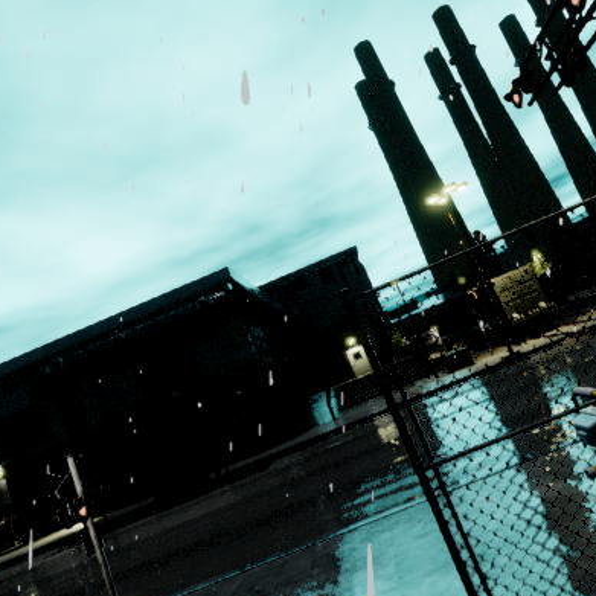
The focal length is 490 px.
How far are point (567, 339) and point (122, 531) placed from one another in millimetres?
21502

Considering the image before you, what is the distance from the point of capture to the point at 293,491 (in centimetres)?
1432

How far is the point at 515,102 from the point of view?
1489 centimetres

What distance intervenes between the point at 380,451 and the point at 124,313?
65.2 feet

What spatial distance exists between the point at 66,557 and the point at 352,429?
1308cm

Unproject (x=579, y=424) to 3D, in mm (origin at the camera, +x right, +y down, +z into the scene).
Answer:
(1778, 798, 3029)

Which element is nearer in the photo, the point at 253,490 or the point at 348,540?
the point at 348,540

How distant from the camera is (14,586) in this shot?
17949 mm

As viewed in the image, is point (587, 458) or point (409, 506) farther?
point (409, 506)

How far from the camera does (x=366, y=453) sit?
15543 mm

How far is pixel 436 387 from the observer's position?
75.7 ft

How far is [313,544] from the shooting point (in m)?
7.98

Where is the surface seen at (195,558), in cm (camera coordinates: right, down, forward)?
(-235, 606, 1131)

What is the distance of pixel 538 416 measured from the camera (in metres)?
11.3

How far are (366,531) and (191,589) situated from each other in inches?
127

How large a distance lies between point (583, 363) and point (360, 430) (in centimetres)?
943

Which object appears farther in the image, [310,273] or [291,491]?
[310,273]

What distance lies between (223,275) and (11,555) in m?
19.1

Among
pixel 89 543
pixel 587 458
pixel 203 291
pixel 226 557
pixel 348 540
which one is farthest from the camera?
pixel 203 291

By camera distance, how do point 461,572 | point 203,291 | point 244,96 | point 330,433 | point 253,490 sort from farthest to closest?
point 203,291 → point 330,433 → point 253,490 → point 461,572 → point 244,96

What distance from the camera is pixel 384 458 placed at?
45.1 feet

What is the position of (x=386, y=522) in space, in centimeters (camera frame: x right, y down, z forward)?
(141, 355, 766)

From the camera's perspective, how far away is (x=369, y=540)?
7.18m
